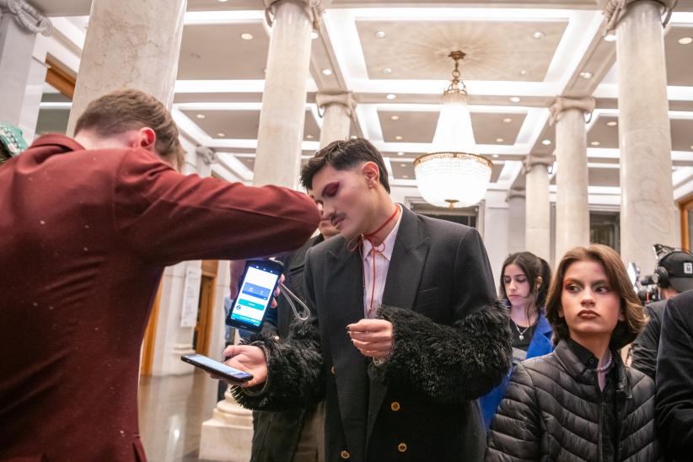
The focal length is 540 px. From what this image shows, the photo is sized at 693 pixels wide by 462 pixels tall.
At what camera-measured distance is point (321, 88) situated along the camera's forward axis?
33.2 feet

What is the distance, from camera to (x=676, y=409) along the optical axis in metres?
1.69

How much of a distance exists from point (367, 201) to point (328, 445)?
0.81 metres

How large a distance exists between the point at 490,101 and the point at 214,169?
8.26 meters

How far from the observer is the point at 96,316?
3.71 feet

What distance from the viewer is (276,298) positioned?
101 inches

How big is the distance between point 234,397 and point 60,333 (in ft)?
2.36

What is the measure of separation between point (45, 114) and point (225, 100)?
369 centimetres

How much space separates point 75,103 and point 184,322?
11.2 meters

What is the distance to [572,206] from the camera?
10008 mm

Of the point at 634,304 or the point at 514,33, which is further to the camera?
the point at 514,33

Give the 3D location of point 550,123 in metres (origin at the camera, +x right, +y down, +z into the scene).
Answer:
(4.15, -2.18, 10.96)

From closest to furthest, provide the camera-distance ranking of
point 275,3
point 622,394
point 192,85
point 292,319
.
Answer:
1. point 622,394
2. point 292,319
3. point 275,3
4. point 192,85

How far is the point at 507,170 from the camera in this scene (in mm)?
16344

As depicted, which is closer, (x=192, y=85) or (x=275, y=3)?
(x=275, y=3)

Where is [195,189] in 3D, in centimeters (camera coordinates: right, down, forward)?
(-33, -9, 117)

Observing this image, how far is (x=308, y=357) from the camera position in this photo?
1774mm

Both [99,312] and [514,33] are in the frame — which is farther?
[514,33]

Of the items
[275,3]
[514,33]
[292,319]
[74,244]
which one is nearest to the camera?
[74,244]

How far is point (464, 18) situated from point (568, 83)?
106 inches

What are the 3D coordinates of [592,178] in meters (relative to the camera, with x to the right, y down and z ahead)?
(7.45, -1.60, 16.36)

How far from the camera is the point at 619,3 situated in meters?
6.72

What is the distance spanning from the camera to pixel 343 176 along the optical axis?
1.78 meters
